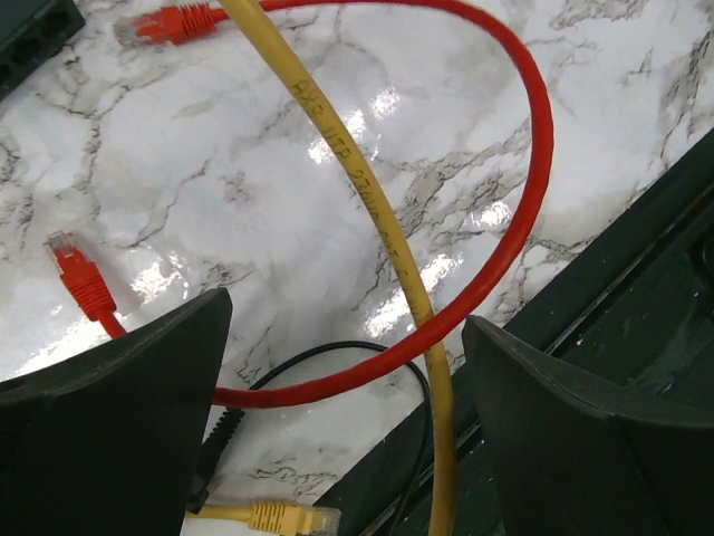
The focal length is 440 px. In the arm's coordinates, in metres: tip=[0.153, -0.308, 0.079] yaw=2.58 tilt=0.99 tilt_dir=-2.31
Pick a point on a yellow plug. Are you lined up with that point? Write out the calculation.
Yellow plug: at (283, 518)
Spot straight below the gripper: (313, 323)
Gap right in the image ≈ -0.014 m
Gap up in the image ≈ -0.087 m
Image right, in the arm's axes = (cos(yaw), sin(yaw)) = (cos(2.58), sin(2.58)) = (-0.846, 0.533)
Image up, in the arm's axes = (-sin(yaw), cos(yaw)) = (-0.533, -0.846)
Move = gap right · image right + gap up · image up = -0.014 · (-0.846, 0.533) + (-0.087) · (-0.533, -0.846) = (0.058, 0.066) m
Target = tip + move = (0.153, -0.308) + (0.058, 0.066) = (0.211, -0.242) m
Distance to move = √(0.058² + 0.066²) = 0.088 m
Lined up (within 0.02 m)? 0.088 ≥ 0.02, so no
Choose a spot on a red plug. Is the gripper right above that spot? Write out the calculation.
Red plug: at (80, 276)
Spot straight below the gripper: (313, 323)
Gap right in the image ≈ -0.100 m
Gap up in the image ≈ 0.021 m
Image right, in the arm's axes = (cos(yaw), sin(yaw)) = (cos(2.58), sin(2.58)) = (-0.846, 0.533)
Image up, in the arm's axes = (-sin(yaw), cos(yaw)) = (-0.533, -0.846)
Move = gap right · image right + gap up · image up = -0.100 · (-0.846, 0.533) + 0.021 · (-0.533, -0.846) = (0.073, -0.071) m
Target = tip + move = (0.153, -0.308) + (0.073, -0.071) = (0.226, -0.379) m
Distance to move = √(0.073² + (-0.071)²) = 0.102 m
Lined up (within 0.02 m)? 0.102 ≥ 0.02, so no
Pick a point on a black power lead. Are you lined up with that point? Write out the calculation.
Black power lead: at (216, 441)
Spot straight below the gripper: (313, 323)
Gap right in the image ≈ -0.043 m
Gap up in the image ≈ -0.050 m
Image right, in the arm's axes = (cos(yaw), sin(yaw)) = (cos(2.58), sin(2.58)) = (-0.846, 0.533)
Image up, in the arm's axes = (-sin(yaw), cos(yaw)) = (-0.533, -0.846)
Move = gap right · image right + gap up · image up = -0.043 · (-0.846, 0.533) + (-0.050) · (-0.533, -0.846) = (0.063, 0.019) m
Target = tip + move = (0.153, -0.308) + (0.063, 0.019) = (0.216, -0.289) m
Distance to move = √(0.063² + 0.019²) = 0.066 m
Lined up (within 0.02 m)? 0.066 ≥ 0.02, so no
